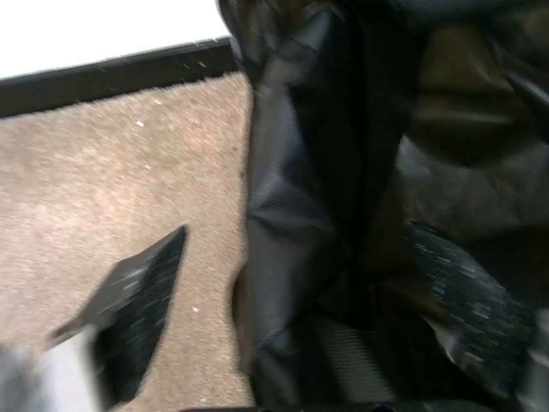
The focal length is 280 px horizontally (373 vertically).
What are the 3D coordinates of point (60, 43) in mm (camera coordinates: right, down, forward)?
(-297, -174, 382)

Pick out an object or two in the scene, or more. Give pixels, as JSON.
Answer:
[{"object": "bag", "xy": [320, 189]}]

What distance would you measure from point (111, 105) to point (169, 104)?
94mm

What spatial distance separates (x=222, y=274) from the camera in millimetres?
372

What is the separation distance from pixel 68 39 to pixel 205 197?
248mm

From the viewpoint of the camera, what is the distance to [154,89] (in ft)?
1.512

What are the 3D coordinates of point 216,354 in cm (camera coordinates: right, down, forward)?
(-7.1, 13.3, 34.3)

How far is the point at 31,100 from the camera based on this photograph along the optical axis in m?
0.427

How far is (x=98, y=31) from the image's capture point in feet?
1.252

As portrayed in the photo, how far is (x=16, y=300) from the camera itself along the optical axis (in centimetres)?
35.8

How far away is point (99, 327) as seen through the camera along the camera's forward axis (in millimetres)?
72

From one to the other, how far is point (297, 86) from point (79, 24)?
40.7cm

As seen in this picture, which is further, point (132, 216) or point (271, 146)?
point (132, 216)

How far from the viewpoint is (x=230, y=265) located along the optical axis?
0.376 metres

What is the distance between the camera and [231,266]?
376 mm

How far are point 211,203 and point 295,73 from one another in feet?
1.023
